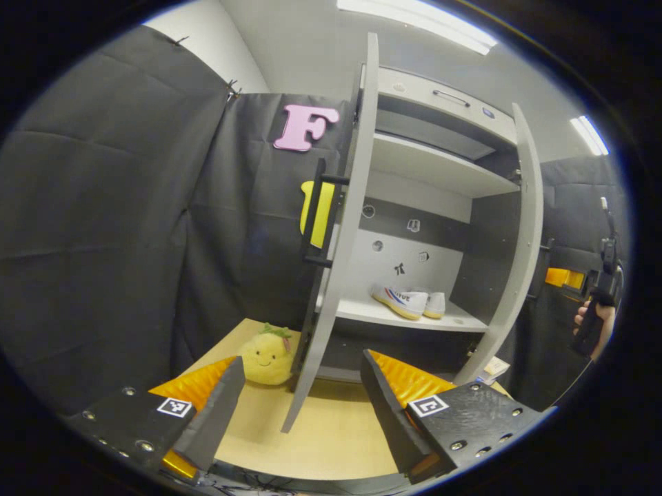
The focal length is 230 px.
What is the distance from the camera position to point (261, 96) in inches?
34.57

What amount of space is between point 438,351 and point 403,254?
0.403 m

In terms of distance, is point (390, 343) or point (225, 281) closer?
point (390, 343)

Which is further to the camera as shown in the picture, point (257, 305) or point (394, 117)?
point (257, 305)

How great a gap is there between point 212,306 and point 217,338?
0.224 metres

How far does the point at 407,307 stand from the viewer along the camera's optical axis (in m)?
0.509

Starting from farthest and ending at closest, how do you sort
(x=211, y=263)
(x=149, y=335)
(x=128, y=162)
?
(x=211, y=263) > (x=149, y=335) > (x=128, y=162)

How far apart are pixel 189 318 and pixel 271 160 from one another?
0.997m

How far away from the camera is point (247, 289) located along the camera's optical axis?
1002mm

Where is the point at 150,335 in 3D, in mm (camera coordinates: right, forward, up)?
(-758, 639, -441)

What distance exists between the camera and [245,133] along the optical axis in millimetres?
889

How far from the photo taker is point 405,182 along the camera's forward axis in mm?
711

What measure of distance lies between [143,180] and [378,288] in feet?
3.067

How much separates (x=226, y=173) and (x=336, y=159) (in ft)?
1.739

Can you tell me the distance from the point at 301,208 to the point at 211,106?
31.58 inches

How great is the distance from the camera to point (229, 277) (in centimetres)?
97.5

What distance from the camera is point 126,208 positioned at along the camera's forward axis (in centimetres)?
50.6

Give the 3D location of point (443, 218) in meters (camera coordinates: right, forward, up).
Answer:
(0.415, 0.730, 0.122)

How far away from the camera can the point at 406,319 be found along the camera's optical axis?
1.683ft

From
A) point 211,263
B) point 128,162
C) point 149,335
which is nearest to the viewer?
point 128,162

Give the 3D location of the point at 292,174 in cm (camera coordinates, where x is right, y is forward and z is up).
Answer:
(-17.2, 95.4, 38.6)

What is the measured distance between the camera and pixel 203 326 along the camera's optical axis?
945 mm

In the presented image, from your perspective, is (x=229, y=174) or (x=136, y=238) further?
(x=229, y=174)
